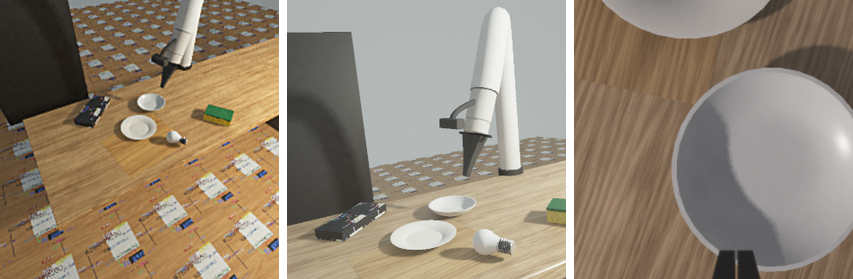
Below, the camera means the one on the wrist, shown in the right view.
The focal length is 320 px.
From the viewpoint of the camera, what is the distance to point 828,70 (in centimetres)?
22.3

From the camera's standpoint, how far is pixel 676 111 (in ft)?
0.72

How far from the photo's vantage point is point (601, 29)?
8.61 inches

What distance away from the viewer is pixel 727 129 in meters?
0.22

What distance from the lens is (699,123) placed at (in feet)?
0.67

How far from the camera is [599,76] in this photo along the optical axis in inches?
8.62

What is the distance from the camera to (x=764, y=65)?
8.73 inches
